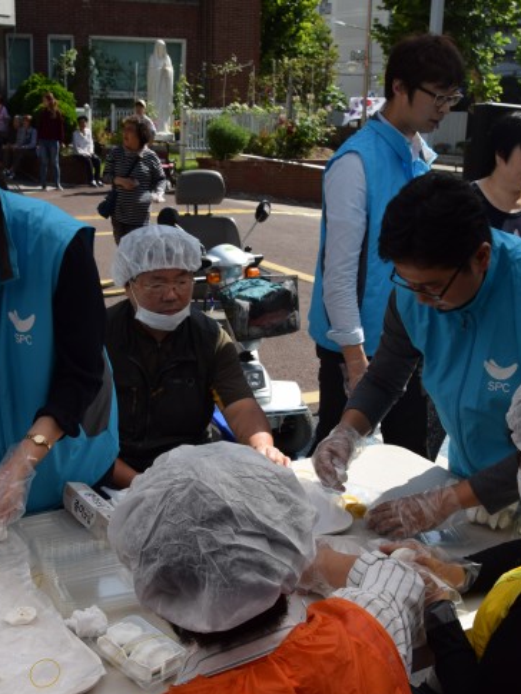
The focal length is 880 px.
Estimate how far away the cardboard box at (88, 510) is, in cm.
242.2
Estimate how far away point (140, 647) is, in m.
1.82
